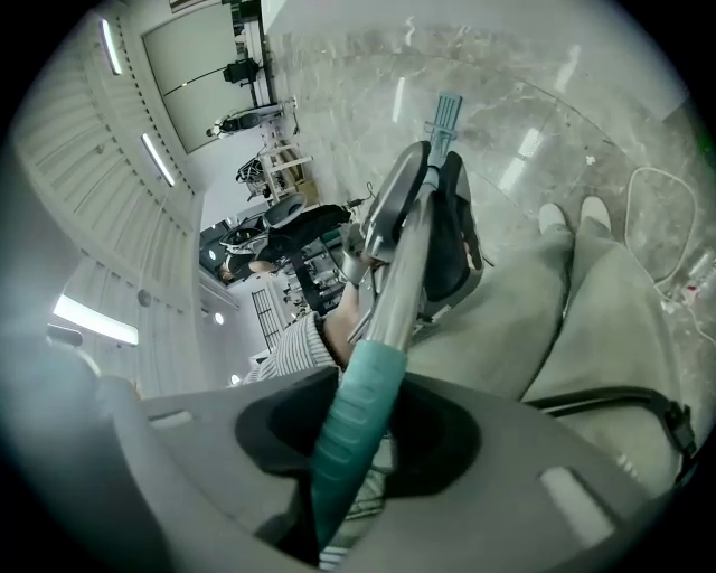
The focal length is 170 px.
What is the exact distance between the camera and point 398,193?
4.85 inches

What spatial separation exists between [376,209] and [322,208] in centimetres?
169.2

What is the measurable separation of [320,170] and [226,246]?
1653 millimetres

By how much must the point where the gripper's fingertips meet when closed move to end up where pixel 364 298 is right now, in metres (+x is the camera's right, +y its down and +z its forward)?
(0.011, -0.041, 0.050)

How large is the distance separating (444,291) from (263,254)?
153.3 centimetres

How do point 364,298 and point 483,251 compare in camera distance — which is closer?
point 364,298

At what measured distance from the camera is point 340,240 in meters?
2.467

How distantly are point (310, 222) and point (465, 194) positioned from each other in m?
1.591

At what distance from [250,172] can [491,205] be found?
3.025 metres

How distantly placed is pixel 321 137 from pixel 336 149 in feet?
1.357

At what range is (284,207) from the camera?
141.9cm

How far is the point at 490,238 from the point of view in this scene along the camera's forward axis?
599mm

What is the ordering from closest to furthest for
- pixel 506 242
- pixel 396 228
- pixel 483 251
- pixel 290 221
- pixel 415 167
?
pixel 415 167
pixel 396 228
pixel 506 242
pixel 483 251
pixel 290 221

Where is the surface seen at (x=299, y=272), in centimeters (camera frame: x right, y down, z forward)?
(-70.9, -14.9, 191.8)

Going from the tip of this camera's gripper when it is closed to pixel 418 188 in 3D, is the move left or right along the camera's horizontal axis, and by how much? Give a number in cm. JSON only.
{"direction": "right", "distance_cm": 5.4}

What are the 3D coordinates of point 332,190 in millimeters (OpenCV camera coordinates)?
(-352, -1245, 2044)

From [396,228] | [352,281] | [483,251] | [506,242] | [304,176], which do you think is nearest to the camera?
[396,228]

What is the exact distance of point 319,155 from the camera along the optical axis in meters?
1.839

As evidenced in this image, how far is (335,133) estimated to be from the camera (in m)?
1.274

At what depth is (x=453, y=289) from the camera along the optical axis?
117mm

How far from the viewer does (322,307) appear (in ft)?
6.362

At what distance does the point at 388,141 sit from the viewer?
32.63 inches

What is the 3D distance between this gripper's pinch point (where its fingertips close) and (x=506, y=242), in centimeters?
76.8

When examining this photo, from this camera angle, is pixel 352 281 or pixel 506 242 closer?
pixel 352 281

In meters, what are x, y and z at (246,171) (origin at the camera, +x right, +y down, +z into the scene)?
(-1.741, -1.751, 2.031)

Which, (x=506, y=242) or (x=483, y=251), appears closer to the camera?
(x=506, y=242)
